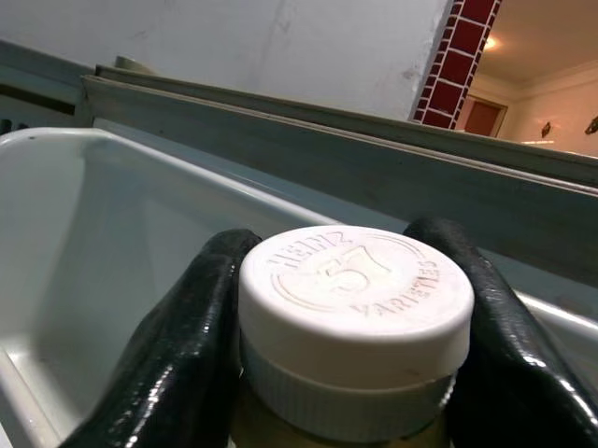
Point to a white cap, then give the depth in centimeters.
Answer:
[357, 300], 5.9 centimeters

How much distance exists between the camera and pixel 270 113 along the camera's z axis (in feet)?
0.73

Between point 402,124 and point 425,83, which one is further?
point 425,83

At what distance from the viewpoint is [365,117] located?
0.19 metres

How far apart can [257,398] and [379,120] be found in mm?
154

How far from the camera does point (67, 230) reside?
21.6 centimetres

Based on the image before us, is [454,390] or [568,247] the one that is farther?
[568,247]

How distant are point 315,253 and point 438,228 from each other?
37 mm

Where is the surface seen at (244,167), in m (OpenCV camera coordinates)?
(-0.032, -0.031, 0.226)

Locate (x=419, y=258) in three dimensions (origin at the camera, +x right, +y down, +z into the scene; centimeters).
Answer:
(2.3, 0.7, 7.0)

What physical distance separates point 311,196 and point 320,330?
5.93 inches

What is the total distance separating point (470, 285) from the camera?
6.3cm

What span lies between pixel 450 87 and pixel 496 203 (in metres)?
0.72

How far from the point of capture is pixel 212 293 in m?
0.07

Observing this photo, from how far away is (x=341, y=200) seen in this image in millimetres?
192

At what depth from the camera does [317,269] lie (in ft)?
0.22

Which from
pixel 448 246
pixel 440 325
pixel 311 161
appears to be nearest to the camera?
pixel 440 325

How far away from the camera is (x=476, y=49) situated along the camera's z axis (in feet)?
2.47
